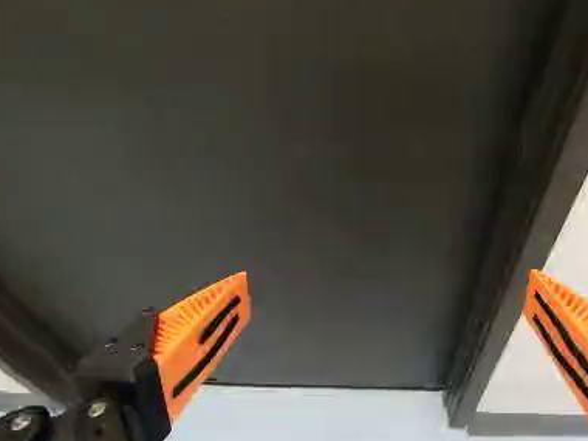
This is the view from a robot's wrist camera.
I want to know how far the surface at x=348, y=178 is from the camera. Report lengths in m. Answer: I'd say 0.487m.
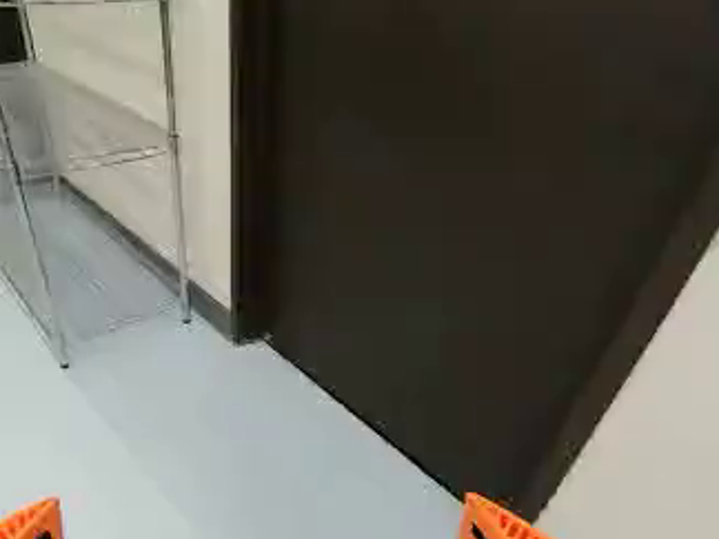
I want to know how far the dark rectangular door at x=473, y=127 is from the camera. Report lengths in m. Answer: I'd say 0.950m.
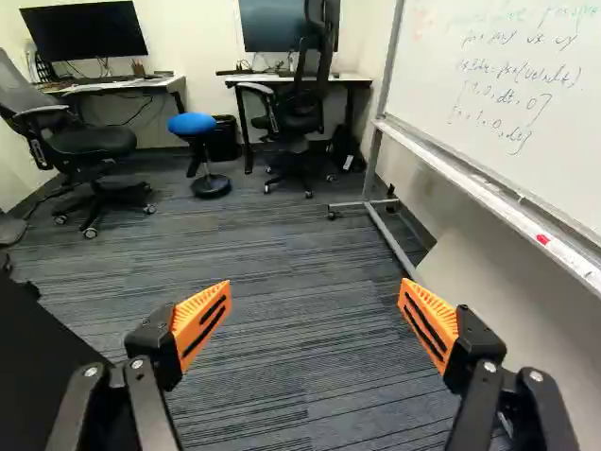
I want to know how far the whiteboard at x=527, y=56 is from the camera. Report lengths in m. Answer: I'd say 0.529m.
